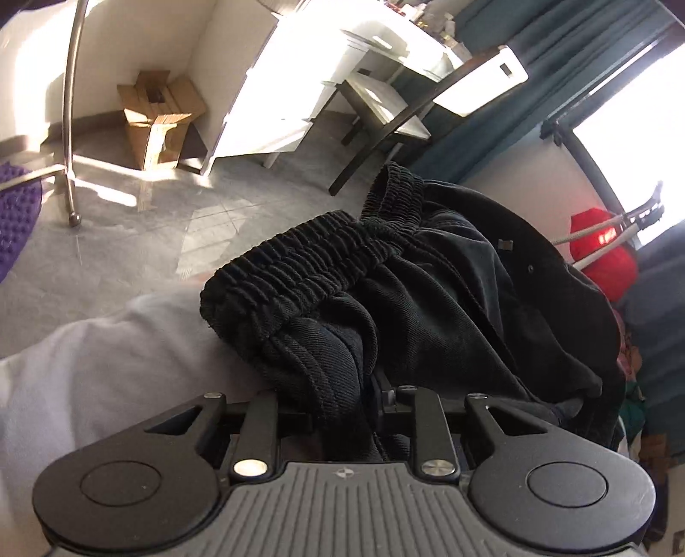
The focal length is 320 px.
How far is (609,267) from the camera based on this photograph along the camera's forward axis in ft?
3.24

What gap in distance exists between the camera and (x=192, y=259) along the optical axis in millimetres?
870

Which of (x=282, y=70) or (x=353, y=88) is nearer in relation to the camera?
(x=282, y=70)

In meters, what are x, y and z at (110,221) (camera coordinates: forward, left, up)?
(0.744, 0.693, 0.233)

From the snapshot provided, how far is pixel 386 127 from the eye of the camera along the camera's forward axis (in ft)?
3.58

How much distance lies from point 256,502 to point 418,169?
6.187ft

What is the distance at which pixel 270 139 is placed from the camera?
1.03m

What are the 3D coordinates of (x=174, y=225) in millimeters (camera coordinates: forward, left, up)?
(876, 525, 231)

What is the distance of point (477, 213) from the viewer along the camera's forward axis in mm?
402

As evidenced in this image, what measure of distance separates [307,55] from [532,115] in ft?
3.66

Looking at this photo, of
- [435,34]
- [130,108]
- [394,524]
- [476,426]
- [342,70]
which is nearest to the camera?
[394,524]

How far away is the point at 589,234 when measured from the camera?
3.215 feet

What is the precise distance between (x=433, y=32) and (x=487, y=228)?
1294 millimetres

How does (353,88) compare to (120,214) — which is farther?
(353,88)

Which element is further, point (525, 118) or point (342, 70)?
point (525, 118)

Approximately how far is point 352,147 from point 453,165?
0.57 m

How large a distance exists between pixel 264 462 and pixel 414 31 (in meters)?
1.24

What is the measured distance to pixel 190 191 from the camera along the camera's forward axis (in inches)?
37.85

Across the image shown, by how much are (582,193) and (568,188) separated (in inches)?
3.09

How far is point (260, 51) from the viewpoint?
638 mm

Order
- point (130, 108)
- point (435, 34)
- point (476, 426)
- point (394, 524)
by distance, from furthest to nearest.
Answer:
1. point (435, 34)
2. point (130, 108)
3. point (476, 426)
4. point (394, 524)

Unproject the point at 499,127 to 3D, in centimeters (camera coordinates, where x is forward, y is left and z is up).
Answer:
(128.0, -76.3, 84.7)

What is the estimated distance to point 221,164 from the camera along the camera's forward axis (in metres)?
1.09
